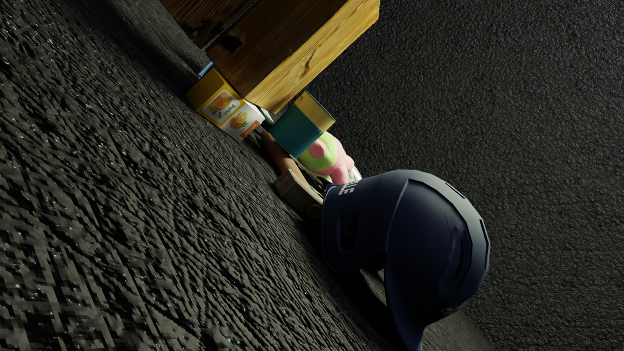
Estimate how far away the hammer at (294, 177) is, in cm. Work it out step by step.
Edge pixels: (260, 139), (321, 216)
Actual span across the line of sight ≈ 18.6 cm
Apparent span = sqrt((321 - 260)^2 + (216 - 139)^2) = 98 px
Focal length ≈ 450 px
Depth = focal length * actual span / apparent span = 450 * 18.6 / 98 = 85.4 cm
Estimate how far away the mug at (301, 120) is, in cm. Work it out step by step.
Edge pixels: (280, 145), (322, 105)
Actual span across the line of sight ≈ 11.2 cm
Apparent span = sqrt((322 - 280)^2 + (145 - 105)^2) = 58 px
Depth = focal length * actual span / apparent span = 450 * 11.2 / 58 = 86.9 cm
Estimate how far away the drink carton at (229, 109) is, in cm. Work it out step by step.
Edge pixels: (197, 82), (251, 132)
Actual span across the line of sight ≈ 11.4 cm
Apparent span = sqrt((251 - 197)^2 + (132 - 82)^2) = 74 px
Depth = focal length * actual span / apparent span = 450 * 11.4 / 74 = 69.3 cm
